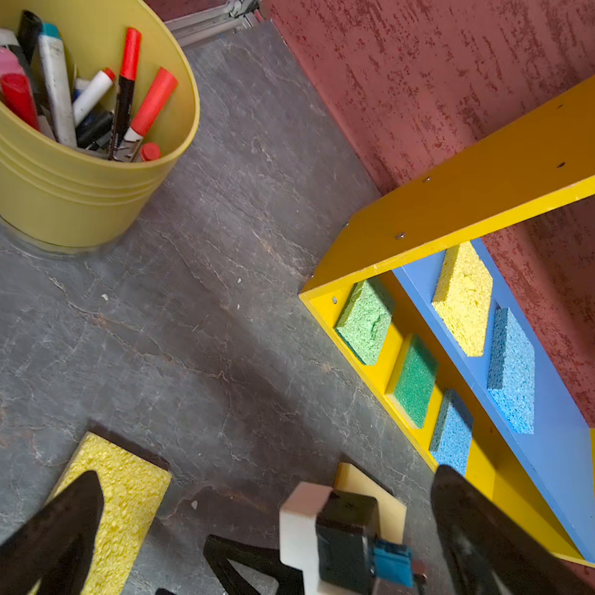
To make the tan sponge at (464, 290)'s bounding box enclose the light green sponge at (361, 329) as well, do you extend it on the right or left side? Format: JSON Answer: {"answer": "left"}
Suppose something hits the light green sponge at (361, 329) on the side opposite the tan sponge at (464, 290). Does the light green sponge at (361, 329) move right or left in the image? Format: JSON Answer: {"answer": "right"}
